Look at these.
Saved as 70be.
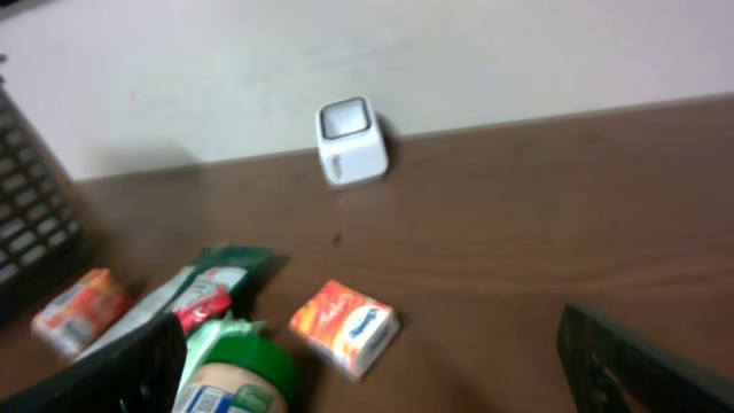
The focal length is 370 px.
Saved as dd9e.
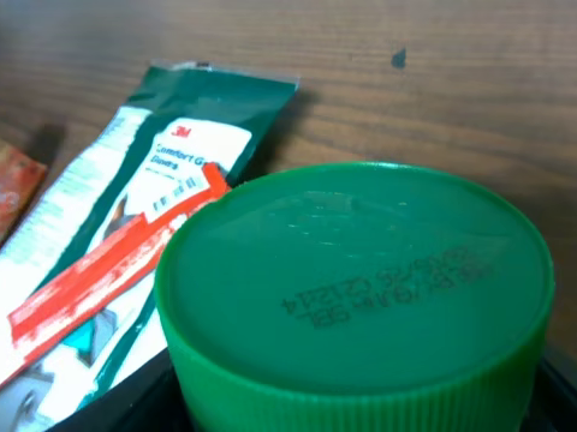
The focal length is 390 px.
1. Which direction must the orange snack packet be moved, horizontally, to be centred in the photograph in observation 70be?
right
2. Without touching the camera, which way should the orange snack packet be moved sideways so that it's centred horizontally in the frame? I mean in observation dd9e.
right
